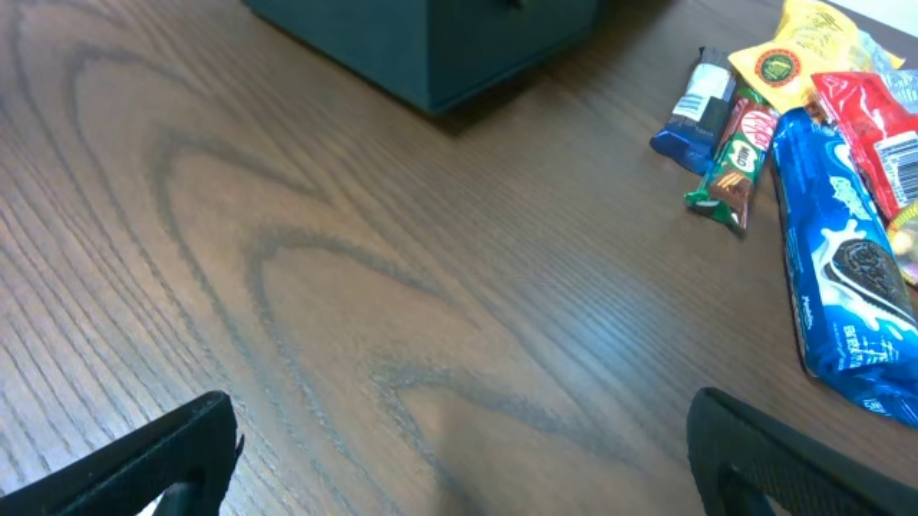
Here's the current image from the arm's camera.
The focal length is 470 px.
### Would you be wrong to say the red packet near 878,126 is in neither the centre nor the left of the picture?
no

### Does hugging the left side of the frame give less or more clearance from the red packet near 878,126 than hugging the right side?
more

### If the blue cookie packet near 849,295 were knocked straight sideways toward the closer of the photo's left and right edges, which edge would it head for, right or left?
right

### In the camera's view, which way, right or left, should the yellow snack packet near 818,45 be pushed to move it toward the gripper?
left

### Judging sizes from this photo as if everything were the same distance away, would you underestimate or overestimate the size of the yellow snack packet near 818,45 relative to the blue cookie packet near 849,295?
underestimate

